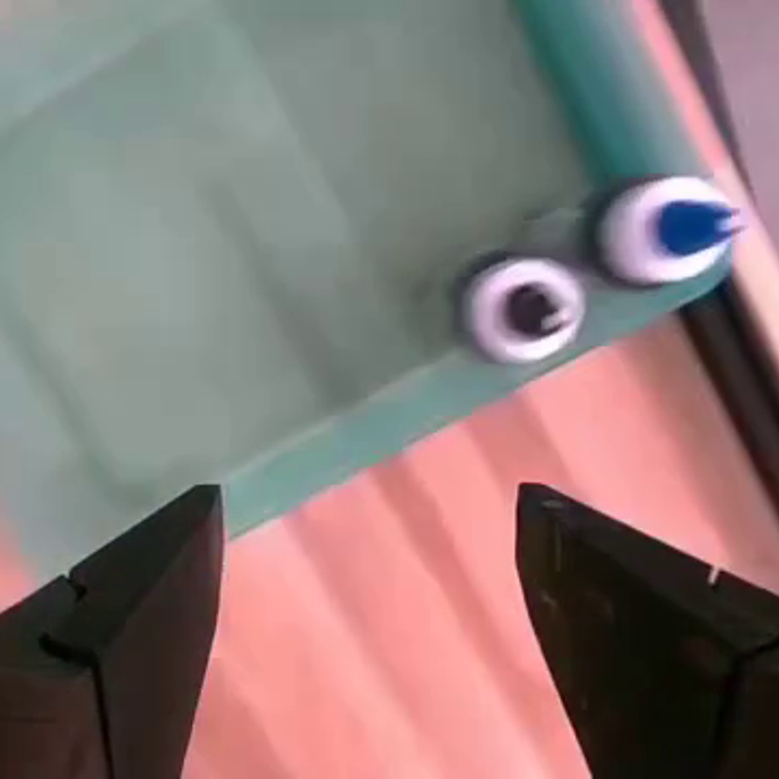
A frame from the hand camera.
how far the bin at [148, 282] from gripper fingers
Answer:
About 20.4 cm.
